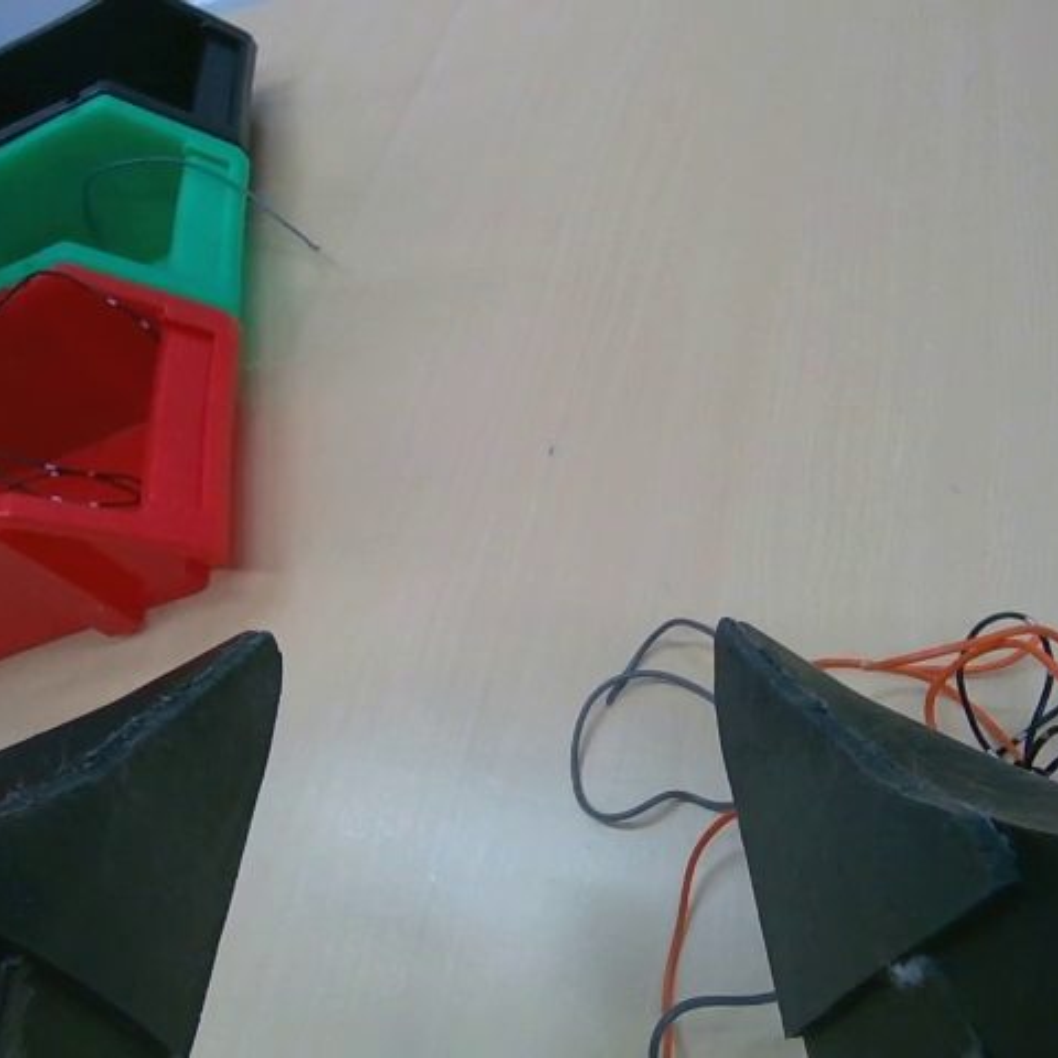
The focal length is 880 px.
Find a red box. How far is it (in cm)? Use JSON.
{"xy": [82, 369], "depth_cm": 34.7}
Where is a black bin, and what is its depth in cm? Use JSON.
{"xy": [164, 56], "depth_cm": 48.3}
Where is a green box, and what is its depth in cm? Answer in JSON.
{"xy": [38, 203], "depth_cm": 41.8}
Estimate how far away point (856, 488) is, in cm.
25.2
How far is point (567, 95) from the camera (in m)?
0.405
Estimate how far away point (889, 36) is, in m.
0.351
